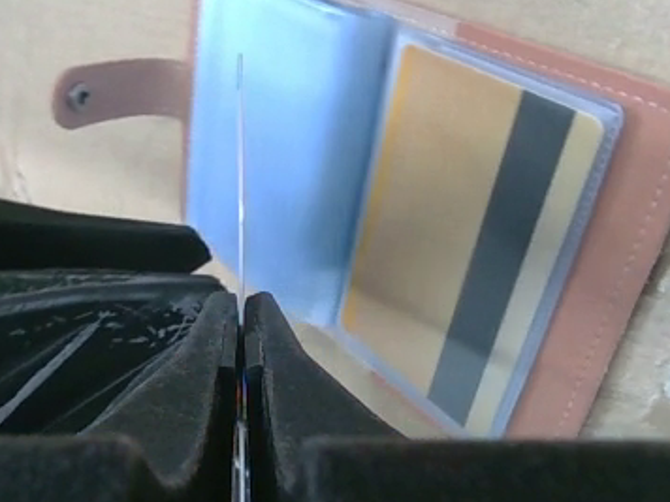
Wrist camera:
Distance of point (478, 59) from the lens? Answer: 173 mm
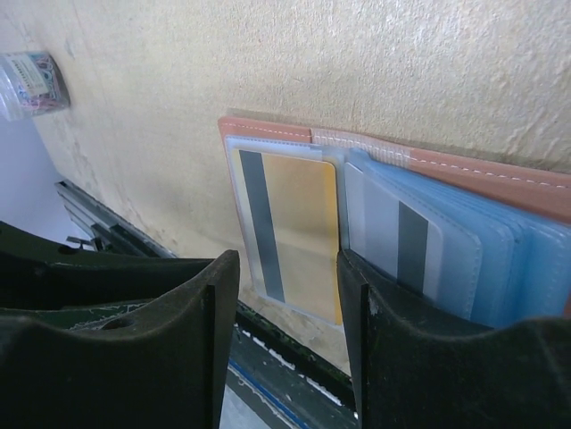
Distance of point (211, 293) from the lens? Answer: 98 mm
